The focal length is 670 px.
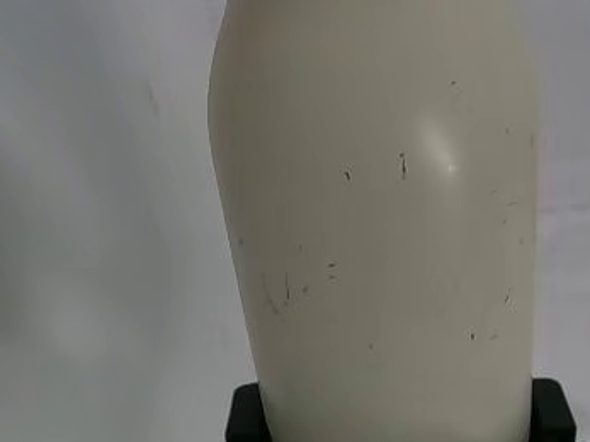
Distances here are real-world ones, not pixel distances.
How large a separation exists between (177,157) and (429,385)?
0.270 metres

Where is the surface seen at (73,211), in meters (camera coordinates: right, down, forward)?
(-0.080, -0.004, 0.257)

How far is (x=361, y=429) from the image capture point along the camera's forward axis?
0.141 metres

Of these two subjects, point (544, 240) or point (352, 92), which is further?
point (544, 240)

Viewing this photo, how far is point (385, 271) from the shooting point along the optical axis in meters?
0.121

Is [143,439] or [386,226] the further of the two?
[143,439]

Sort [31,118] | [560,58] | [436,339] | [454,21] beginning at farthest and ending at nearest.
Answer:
1. [560,58]
2. [31,118]
3. [436,339]
4. [454,21]

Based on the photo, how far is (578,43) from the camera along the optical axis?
0.533m

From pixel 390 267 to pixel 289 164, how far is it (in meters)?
0.026

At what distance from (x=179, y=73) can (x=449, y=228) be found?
1.078 feet

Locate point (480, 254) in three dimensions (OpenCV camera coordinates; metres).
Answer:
(0.034, 0.006, 0.122)

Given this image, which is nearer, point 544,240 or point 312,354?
point 312,354

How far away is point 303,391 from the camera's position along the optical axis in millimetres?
142

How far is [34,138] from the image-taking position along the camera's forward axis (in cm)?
24.4

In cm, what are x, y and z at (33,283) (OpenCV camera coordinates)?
(-8.2, 1.9, 22.2)

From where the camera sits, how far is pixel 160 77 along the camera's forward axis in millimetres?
384

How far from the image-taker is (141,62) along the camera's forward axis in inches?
14.21

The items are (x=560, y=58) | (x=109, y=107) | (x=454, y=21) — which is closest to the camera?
(x=454, y=21)

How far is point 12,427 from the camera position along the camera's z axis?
7.74 inches

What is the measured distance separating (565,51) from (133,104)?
37.4cm

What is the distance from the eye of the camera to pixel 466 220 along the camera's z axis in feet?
0.385

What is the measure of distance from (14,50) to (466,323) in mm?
193

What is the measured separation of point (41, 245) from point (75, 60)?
96 millimetres
